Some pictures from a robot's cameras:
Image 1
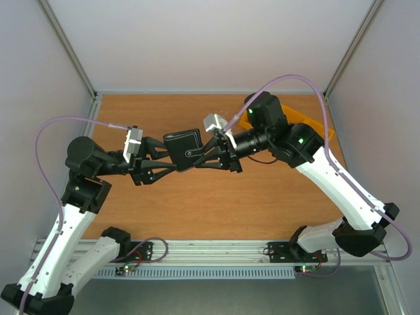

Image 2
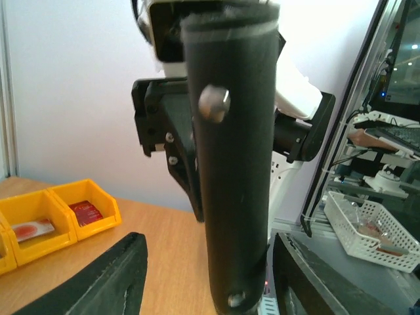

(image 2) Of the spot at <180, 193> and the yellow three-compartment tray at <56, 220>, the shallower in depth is the yellow three-compartment tray at <56, 220>.
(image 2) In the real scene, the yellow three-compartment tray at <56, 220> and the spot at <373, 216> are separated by 105 cm, point to point.
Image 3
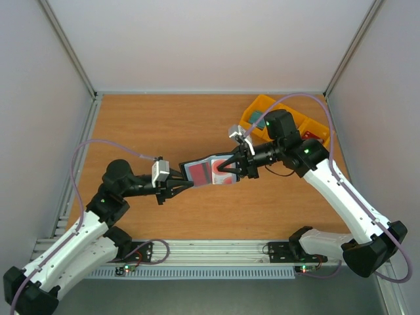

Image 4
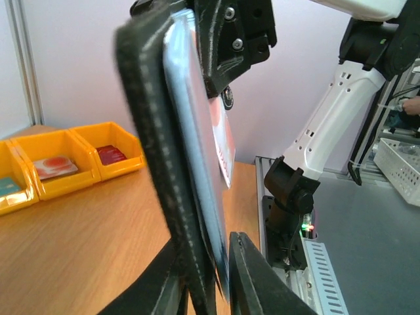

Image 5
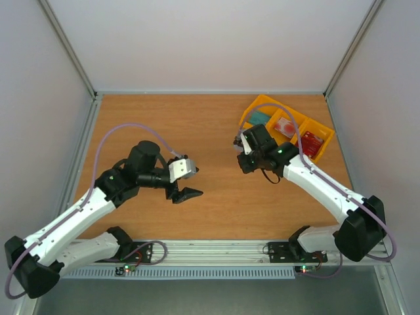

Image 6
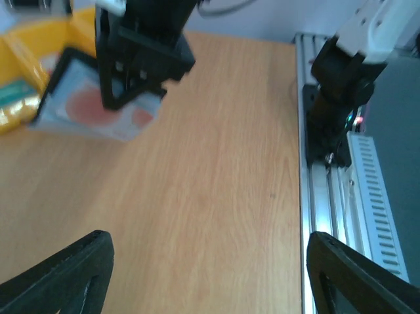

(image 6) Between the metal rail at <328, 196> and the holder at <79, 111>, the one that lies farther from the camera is the metal rail.
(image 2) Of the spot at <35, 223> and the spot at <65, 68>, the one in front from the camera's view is the spot at <35, 223>.
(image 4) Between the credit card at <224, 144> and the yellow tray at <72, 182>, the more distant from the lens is the yellow tray.
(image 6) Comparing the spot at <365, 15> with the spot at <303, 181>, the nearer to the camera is the spot at <365, 15>.
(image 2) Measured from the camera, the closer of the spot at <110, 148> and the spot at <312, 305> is the spot at <312, 305>.
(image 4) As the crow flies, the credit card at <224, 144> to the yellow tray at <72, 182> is 47 cm.
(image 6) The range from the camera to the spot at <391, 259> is 33 cm.
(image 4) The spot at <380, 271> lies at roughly 46 cm from the camera.
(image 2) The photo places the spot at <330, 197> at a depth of 96 cm.
